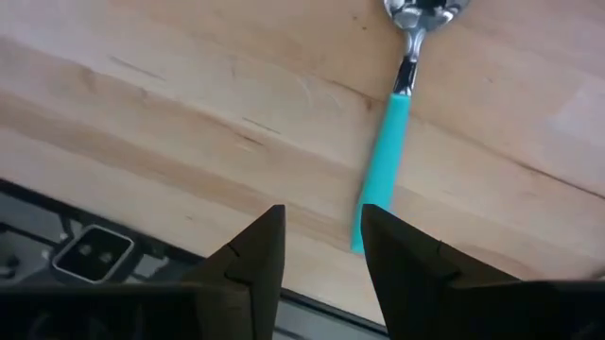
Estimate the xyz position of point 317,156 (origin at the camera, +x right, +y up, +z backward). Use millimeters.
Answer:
(10, 7, -189)

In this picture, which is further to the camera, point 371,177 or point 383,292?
point 371,177

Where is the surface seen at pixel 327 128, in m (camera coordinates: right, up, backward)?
(0.016, 0.023, -0.178)

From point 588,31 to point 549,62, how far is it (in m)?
0.016

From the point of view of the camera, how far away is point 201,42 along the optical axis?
6.52 inches

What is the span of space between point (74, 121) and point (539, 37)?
278 millimetres

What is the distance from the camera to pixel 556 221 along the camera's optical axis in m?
0.179

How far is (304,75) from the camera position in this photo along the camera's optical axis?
0.536 feet

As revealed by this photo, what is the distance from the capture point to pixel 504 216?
0.184 m

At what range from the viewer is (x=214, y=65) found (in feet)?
0.562

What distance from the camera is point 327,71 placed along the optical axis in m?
0.160

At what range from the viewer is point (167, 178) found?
227mm

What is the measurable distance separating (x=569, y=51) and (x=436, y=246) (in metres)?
0.123

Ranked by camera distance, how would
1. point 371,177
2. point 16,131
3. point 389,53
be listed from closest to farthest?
1. point 389,53
2. point 371,177
3. point 16,131

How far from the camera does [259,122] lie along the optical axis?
18.5cm

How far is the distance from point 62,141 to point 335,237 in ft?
0.710

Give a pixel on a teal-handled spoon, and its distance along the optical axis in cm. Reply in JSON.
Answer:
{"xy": [388, 161], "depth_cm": 17.6}

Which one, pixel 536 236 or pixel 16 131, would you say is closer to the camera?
pixel 536 236
